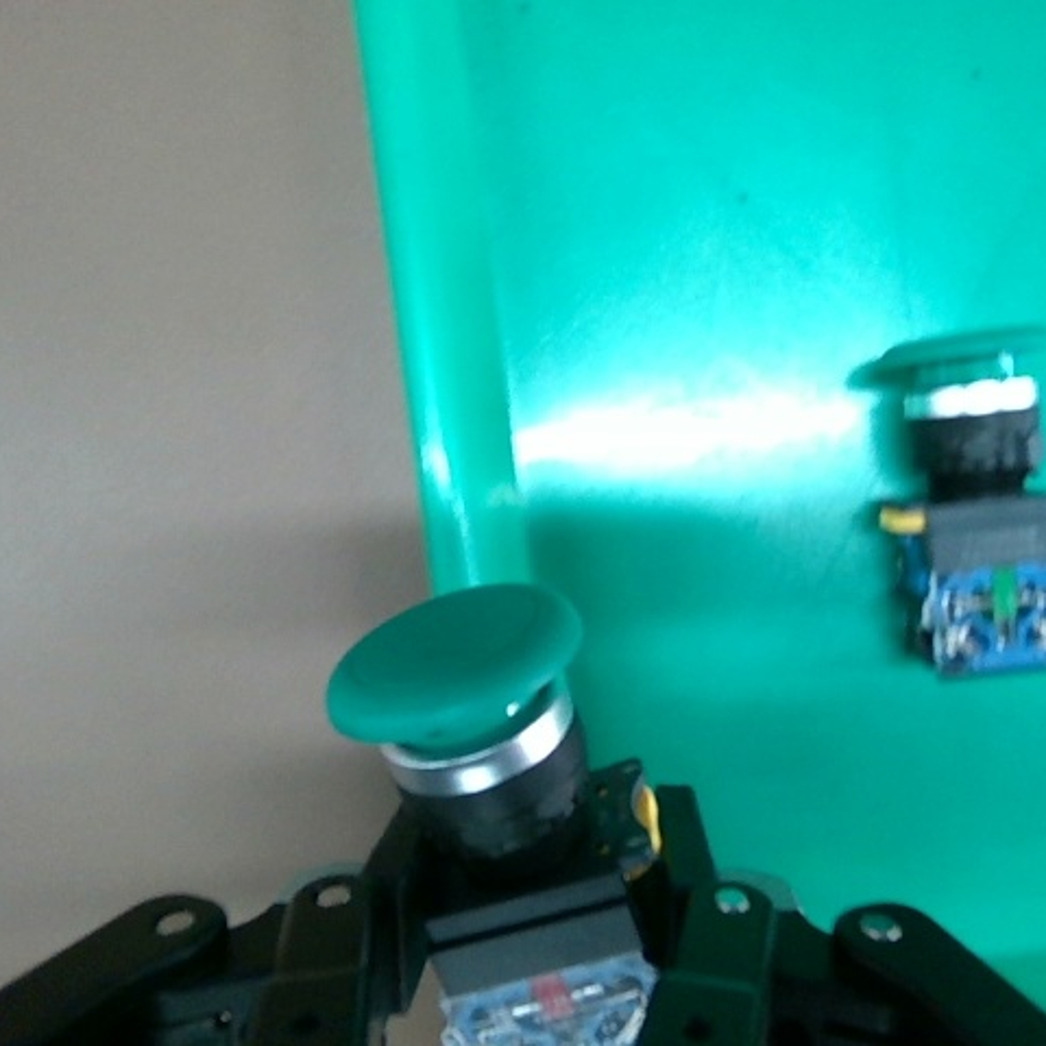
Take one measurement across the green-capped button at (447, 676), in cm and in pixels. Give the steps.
True size ≈ 3.9 cm
Endpoints: (331, 721), (581, 625)
Size in the image = √((581 - 331)² + (721 - 625)²) = 268 px
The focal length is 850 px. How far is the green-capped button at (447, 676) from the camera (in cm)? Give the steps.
Depth = focal length × true size / size in the image = 850 × 3.9 / 268 = 12.4 cm
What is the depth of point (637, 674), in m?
0.224
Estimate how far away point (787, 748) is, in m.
0.223
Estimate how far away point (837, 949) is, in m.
0.107
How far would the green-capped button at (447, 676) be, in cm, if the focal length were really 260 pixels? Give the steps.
Depth = focal length × true size / size in the image = 260 × 3.9 / 268 = 3.8 cm
